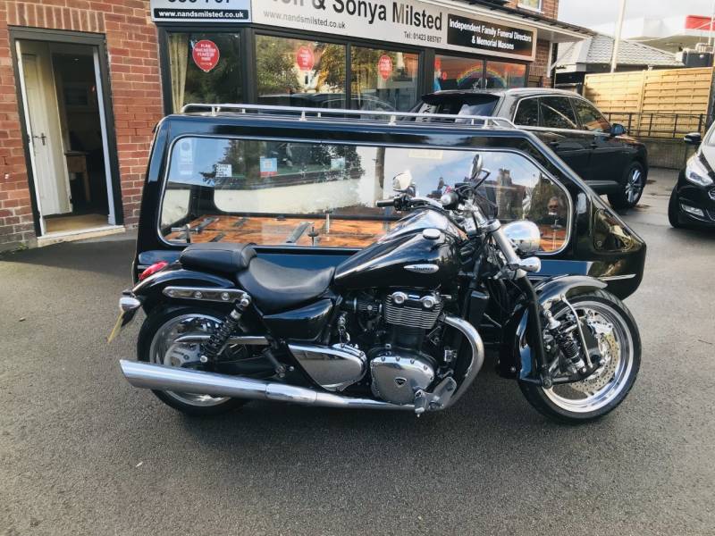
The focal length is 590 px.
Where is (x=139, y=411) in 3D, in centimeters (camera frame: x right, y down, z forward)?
(-125, 82, 339)

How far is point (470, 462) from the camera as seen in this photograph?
2.94 metres

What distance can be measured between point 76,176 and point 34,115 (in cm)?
130

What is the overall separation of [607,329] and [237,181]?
236 cm

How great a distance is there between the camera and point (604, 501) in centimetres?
266

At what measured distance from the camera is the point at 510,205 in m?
3.82

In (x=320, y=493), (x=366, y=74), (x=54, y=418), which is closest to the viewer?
(x=320, y=493)

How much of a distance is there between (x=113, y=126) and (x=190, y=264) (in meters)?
5.26

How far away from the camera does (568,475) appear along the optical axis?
9.33 ft

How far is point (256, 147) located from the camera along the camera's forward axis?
3.56m

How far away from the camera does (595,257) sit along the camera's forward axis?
3709 millimetres

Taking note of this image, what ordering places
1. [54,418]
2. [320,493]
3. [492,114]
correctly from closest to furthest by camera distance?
[320,493] < [54,418] < [492,114]

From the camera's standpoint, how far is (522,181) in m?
3.70

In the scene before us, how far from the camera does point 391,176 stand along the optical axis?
3.79m

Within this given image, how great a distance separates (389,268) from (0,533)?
1997 millimetres

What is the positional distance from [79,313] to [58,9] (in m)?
3.93

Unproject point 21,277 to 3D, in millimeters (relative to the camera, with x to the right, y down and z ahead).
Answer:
(-3384, 94, 5941)

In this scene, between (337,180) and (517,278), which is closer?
(517,278)

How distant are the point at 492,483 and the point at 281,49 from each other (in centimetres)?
727

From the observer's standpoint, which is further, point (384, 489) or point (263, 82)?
point (263, 82)

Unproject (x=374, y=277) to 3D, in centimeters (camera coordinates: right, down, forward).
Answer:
(8, 5, 284)

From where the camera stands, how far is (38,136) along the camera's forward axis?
8.09 metres

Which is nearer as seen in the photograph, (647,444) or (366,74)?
(647,444)
